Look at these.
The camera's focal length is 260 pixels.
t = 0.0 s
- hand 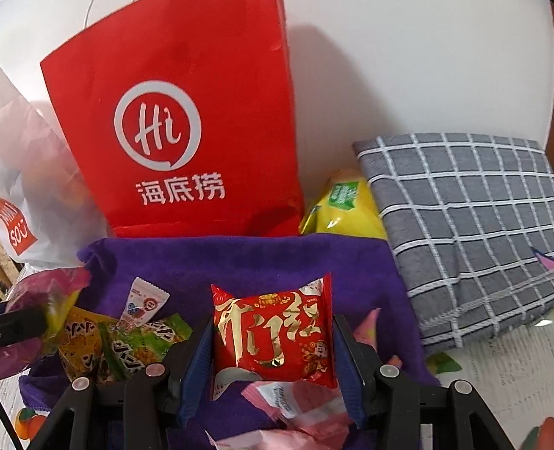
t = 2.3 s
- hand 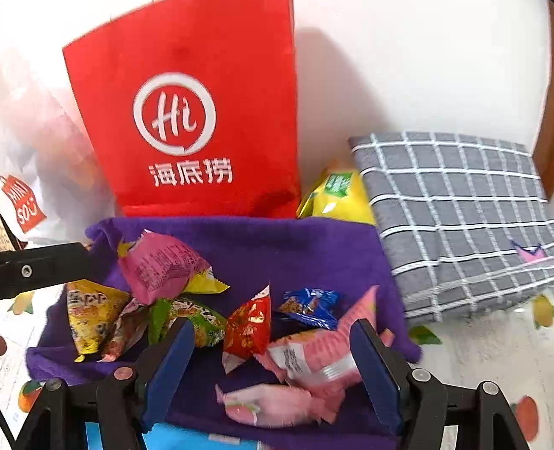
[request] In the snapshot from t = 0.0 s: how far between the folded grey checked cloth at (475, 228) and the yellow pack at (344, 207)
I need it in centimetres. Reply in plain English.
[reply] It's about 14.5 centimeters.
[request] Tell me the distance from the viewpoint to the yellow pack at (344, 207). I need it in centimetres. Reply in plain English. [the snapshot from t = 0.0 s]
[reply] Estimated at 25.2 centimeters.
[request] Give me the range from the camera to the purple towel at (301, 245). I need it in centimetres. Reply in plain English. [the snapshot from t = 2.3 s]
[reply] 27.1 centimeters from the camera.
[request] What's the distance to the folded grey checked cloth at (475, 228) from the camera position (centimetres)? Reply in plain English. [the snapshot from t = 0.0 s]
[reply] Looks like 21.3 centimeters.
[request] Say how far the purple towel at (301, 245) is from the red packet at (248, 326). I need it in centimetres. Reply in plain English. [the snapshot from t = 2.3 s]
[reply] Approximately 12.1 centimeters.
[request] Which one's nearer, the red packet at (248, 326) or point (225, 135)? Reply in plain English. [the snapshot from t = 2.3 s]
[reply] That would be the red packet at (248, 326).
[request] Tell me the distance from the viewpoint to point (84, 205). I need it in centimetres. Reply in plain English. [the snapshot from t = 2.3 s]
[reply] I'd say 27.3 centimeters.
